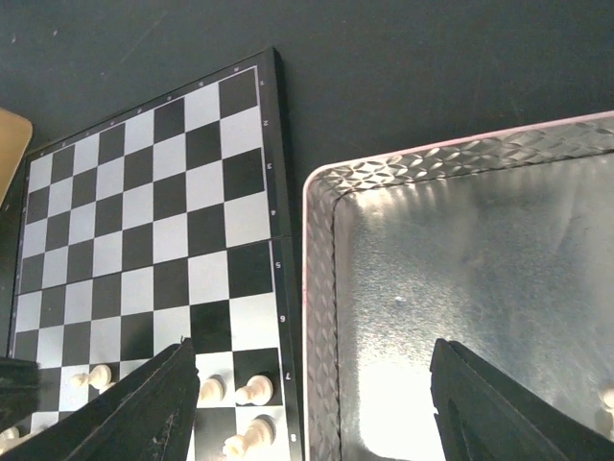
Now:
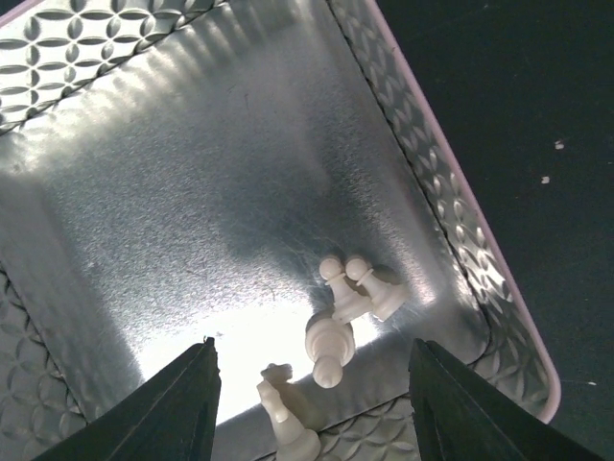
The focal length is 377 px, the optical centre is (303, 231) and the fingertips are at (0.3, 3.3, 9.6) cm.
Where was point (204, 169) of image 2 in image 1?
[523, 269]
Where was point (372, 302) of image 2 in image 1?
out of view
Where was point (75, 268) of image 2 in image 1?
[384, 295]
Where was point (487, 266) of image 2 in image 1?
out of view
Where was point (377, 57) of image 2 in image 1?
out of view
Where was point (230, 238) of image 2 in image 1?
[523, 330]
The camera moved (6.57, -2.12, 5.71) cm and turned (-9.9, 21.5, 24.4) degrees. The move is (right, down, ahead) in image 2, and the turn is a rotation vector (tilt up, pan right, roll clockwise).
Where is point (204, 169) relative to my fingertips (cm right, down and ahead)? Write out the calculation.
Match in image 1: (523, 269)
Lens distortion: small
Without the rotation = (523, 269) rotated by (9.9, -21.5, -24.4) degrees = (350, 148)
Disparity in x = 350 - 204 = 146 px
Pixels from centre = 350 - 303 = 47 px
Depth = (focal length * move right - pixels from centre * move ahead) / disparity = (377 * 6.57 - 47 * 5.71) / 146 = (2476.89 - 268.37) / 146 = 2208.52 / 146 = 15.1 cm
Right of the camera = (x - centre x) * depth / focal length = (204 - 303) * 15.1 / 377 = -4.0 cm
Down from the camera = (y - centre y) * depth / focal length = (169 - 231) * 15.1 / 377 = -2.5 cm
From the fingertips = (right, down, depth) - fingertips = (-4.0, -2.5, 15.1) - (0.3, 3.3, 9.6) = (-4.3, -5.8, 5.5) cm
If I closed now, would that point be between the fingertips? no
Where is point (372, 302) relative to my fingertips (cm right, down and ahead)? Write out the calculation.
Match in image 1: out of view, so can't triangulate
Depth: about 14.0 cm
Right of the camera = (x - centre x) * depth / focal length = (372 - 303) * 14.0 / 377 = 2.6 cm
Down from the camera = (y - centre y) * depth / focal length = (302 - 231) * 14.0 / 377 = 2.6 cm
From the fingertips = (right, down, depth) - fingertips = (2.6, 2.6, 14.0) - (0.3, 3.3, 9.6) = (2.3, -0.7, 4.4) cm
If I closed now, would that point be between the fingertips? no
